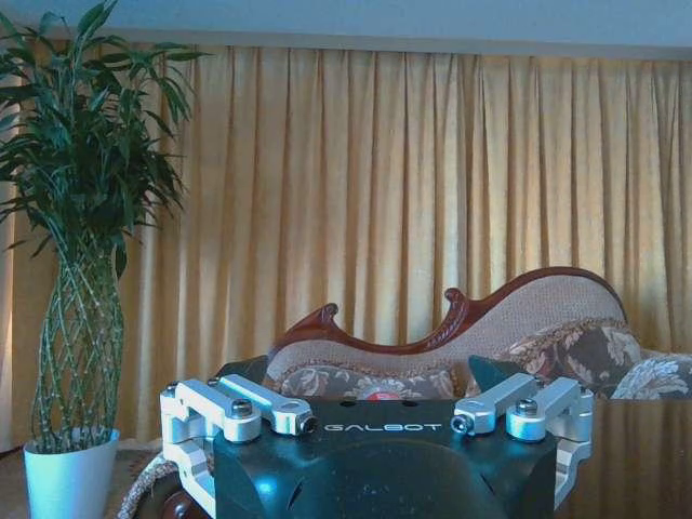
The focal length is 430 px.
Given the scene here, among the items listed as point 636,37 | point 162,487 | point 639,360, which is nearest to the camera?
point 162,487

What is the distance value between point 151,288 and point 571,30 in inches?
103.31

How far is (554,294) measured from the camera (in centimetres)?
190.6

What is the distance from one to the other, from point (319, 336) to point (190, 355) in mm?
925

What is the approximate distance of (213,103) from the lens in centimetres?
245.7

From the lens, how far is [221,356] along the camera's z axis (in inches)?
95.99

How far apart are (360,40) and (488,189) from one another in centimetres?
111.9

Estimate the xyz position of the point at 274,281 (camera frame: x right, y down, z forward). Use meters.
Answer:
(-0.423, 0.097, 2.445)

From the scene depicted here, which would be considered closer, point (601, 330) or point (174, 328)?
point (601, 330)

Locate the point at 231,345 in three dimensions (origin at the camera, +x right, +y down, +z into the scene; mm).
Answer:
(-665, 464, 2440)

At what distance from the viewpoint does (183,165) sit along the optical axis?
2436 millimetres

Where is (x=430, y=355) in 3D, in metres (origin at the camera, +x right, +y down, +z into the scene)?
(0.366, 0.399, 1.877)

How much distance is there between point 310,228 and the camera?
8.064 ft

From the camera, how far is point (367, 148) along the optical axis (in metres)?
2.487

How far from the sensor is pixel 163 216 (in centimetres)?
242.9

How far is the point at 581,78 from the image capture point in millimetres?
2563

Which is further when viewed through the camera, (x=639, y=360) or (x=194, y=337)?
(x=194, y=337)

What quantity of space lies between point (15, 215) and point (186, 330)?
1134mm

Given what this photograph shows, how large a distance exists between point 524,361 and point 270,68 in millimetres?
2075

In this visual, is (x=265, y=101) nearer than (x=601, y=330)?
No

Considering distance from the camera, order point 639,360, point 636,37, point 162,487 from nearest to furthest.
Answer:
point 162,487, point 639,360, point 636,37

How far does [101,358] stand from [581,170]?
8.950 ft

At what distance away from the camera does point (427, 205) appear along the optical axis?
2462 millimetres
